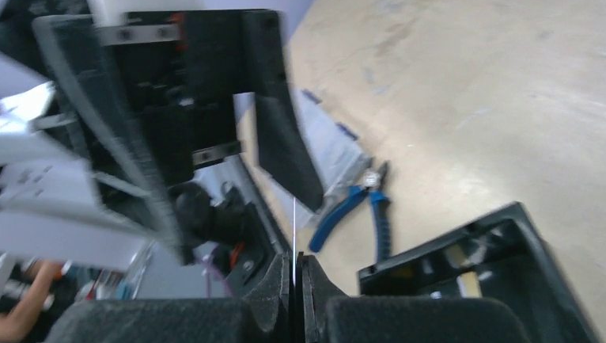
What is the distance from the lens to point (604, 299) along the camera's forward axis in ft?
0.762

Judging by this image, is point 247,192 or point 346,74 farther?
point 247,192

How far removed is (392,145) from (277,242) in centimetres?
22.2

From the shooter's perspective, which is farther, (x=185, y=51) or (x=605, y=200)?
(x=605, y=200)

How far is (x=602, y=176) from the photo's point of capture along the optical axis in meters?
0.256

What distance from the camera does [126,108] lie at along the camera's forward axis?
0.539ft

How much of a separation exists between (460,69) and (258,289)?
1.228 feet

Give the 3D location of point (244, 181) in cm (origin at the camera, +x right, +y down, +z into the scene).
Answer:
(-10.9, 1.9, 63.7)

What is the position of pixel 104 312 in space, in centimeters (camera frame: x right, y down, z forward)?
(-2.0, 1.4, 3.3)

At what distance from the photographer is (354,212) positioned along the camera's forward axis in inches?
17.00

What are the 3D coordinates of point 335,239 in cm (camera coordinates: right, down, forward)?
(4.2, 8.7, 44.0)

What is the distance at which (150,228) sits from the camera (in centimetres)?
17.2

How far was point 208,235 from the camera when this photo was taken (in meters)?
0.550

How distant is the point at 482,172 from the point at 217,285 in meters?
0.476

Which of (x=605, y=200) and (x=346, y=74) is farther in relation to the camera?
(x=346, y=74)

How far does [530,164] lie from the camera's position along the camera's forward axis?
29.6 centimetres

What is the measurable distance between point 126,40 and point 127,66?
1.2 cm

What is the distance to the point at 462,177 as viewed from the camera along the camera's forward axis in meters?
0.339

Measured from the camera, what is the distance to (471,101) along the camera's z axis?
14.12 inches

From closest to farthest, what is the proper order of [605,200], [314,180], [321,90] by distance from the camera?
[314,180] < [605,200] < [321,90]

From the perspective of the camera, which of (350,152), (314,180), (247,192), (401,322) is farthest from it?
(247,192)

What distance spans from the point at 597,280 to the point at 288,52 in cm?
61.7

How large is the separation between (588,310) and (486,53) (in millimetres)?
256
